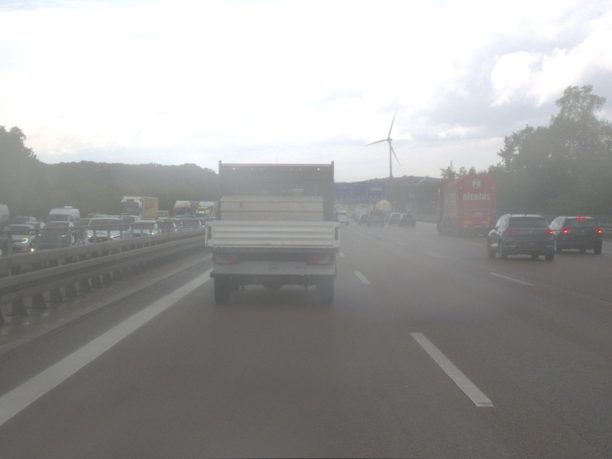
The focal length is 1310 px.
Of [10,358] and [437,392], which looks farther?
[10,358]

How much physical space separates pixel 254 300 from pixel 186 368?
6217 millimetres

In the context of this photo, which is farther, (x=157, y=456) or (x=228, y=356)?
(x=228, y=356)

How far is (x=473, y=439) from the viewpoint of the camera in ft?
29.2

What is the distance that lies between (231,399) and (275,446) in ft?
6.90

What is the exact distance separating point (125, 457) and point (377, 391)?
146 inches

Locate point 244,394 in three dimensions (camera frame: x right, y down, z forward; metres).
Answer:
(-0.52, 1.39, 11.06)

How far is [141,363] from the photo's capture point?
1311 cm

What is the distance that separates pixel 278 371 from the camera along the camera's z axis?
41.3ft

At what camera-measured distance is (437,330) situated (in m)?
17.0

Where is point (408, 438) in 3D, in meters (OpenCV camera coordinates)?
(0.69, 1.40, 8.84)

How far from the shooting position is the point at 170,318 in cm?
1883

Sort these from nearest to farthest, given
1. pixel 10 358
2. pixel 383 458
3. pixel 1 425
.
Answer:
pixel 383 458 < pixel 1 425 < pixel 10 358

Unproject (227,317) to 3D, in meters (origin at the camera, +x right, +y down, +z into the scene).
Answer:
(-1.13, 1.26, 18.94)

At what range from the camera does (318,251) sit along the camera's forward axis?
18691 millimetres

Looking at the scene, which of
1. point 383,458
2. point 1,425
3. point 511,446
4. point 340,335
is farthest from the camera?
point 340,335

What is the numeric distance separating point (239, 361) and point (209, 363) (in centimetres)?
32

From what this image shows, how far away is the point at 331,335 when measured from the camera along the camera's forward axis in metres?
16.2

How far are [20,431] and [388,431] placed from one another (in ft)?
8.40

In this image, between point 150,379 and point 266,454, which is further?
point 150,379

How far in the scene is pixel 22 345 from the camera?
14.0 meters

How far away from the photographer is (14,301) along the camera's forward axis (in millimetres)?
15239

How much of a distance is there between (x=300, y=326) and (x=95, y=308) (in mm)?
3304
